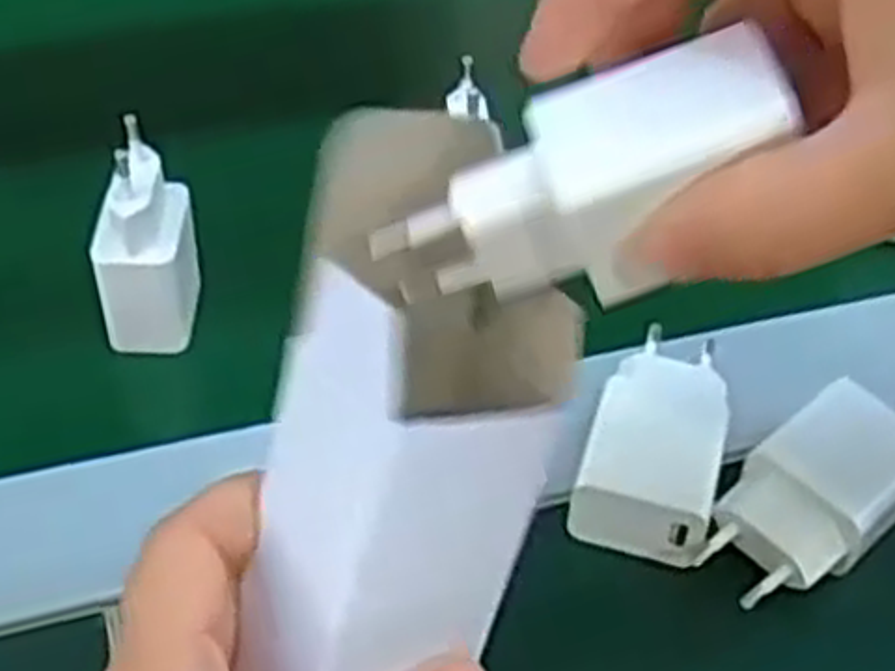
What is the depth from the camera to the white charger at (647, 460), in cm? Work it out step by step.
Edge pixels: (706, 341), (647, 559)
Actual size across the line of sight ≈ 6.9 cm
Size in the image = √((706 − 647)² + (559 − 341)²) = 226 px
Focal length ≈ 1330 px
Distance = focal length × actual size / size in the image = 1330 × 6.9 / 226 = 40.6 cm
